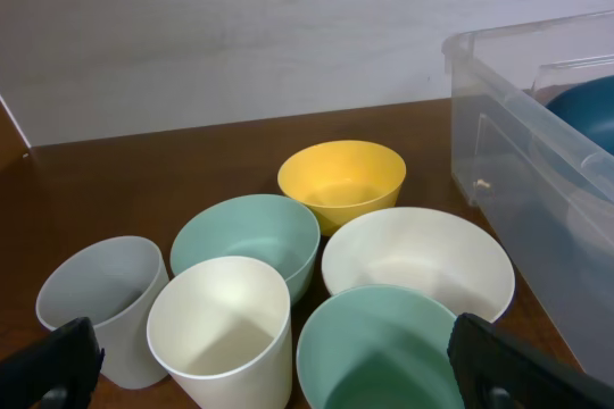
Query: Would nudging the teal cup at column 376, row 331 a little to the left in the camera's view make the gap between the teal cup and the gripper smaller or larger?
Result: smaller
Query: If one arm comes in from the left edge of the photo and another from the right, which arm is farther from the container at column 554, row 191, right or left?
Result: left
Query: If a vertical line through the gripper splits the frame and I delete the piece holding the teal cup, is it the right or left piece that gets deleted?
Result: right
